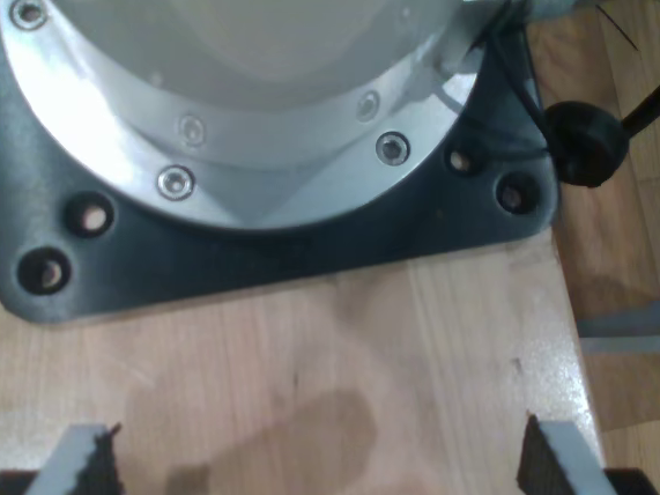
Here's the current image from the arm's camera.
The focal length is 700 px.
Need the closer of the surface at (51, 493) and the surface at (453, 206) to the camera.
the surface at (51, 493)
I'd like the distance from the camera to the surface at (454, 480). Use mm. Roughly is fine.
187 mm
Along the viewing direction, how far away is the surface at (492, 227)? Use mm. Roughly is fine.
193 mm
How far off is the surface at (444, 375) from whoever took this picture? Use mm. Roughly is fine.
191 mm
Tell me if the surface at (373, 242) is nearer to the camera than 420 mm. True or false?
true
The surface at (302, 157) — depth? Use mm. Roughly is fine.
131 mm
How far is the surface at (444, 375) from the surface at (492, 227)? Use mm. Roughly is fine.
43 mm
What is the distance between the surface at (453, 206) and the surface at (302, 157), measured point to point? Use mm. Roughly is fine.
74 mm
